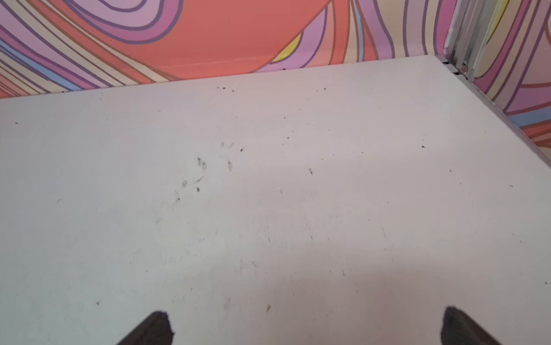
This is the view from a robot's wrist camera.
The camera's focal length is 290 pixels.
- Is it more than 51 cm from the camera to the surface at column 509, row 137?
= nope
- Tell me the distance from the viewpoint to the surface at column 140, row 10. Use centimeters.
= 37
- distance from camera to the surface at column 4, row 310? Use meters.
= 0.20
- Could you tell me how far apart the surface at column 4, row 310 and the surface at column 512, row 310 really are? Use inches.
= 12
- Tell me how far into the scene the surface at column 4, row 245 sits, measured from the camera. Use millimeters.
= 236
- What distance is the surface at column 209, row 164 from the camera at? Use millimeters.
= 273
